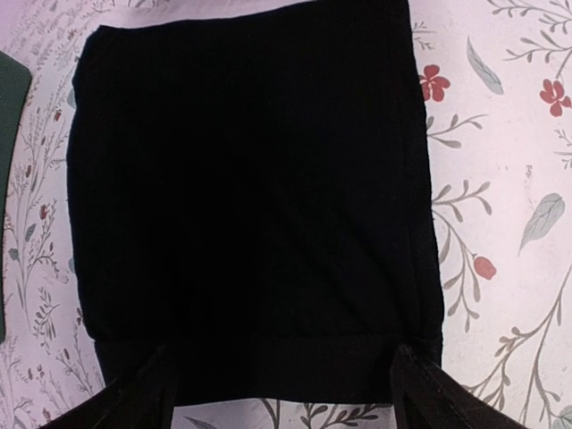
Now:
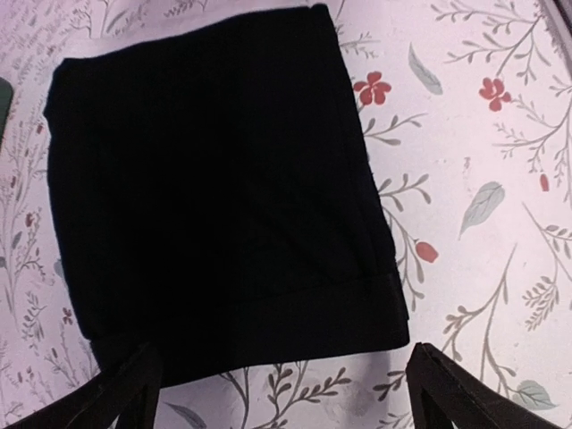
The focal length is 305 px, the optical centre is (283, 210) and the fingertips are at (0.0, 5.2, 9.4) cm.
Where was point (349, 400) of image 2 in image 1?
[390, 424]
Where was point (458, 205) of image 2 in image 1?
[518, 217]
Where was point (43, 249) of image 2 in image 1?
[57, 244]
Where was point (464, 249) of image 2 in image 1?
[522, 266]
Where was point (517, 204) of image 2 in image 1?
out of view
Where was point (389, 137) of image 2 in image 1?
[448, 138]
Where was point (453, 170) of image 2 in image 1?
[515, 178]
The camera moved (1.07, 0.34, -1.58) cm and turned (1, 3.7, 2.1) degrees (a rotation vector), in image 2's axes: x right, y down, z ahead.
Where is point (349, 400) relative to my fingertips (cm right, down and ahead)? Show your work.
Same point in image 1: (390, 424)
Lens distortion: too large to triangulate
Depth by eye ≈ 11.5 cm
Right of the camera ≈ 2.9 cm
Down from the camera ≈ 8.5 cm
From the fingertips = (right, down, depth) − fingertips = (2.9, 8.5, 11.5) − (0.0, 5.2, 9.4) = (2.9, 3.3, 2.1) cm
Between the fingers? no
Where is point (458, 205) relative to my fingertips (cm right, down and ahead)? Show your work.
Same point in image 1: (518, 217)
Lens distortion: too large to triangulate
Depth by eye ≈ 11.6 cm
Right of the camera ≈ 7.5 cm
Down from the camera ≈ -0.2 cm
From the fingertips = (right, down, depth) − fingertips = (7.5, -0.2, 11.6) − (0.0, 5.2, 9.4) = (7.5, -5.4, 2.2) cm
Between the fingers? no
